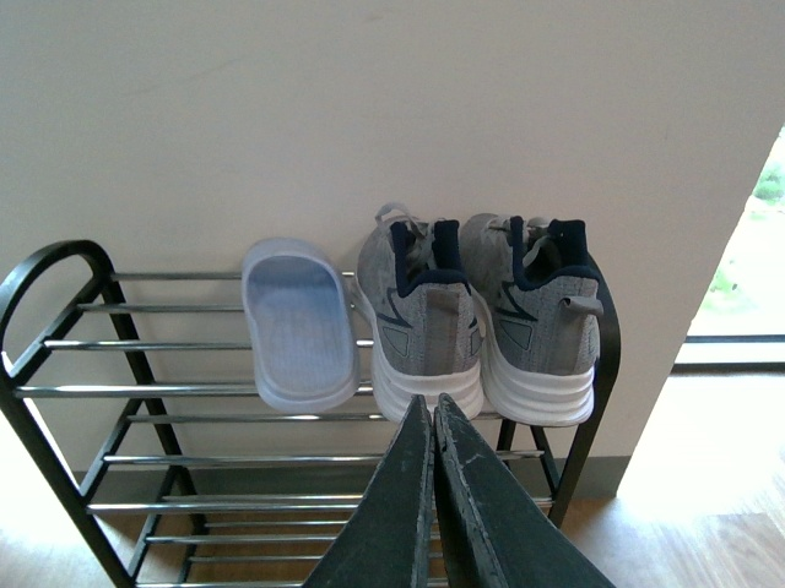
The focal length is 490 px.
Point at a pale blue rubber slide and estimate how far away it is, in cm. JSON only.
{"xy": [296, 303], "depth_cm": 44.1}
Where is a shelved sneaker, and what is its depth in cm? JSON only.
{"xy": [528, 364], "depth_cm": 31.1}
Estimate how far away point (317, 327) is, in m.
0.416
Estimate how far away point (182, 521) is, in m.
0.787
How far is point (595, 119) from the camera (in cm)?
46.8
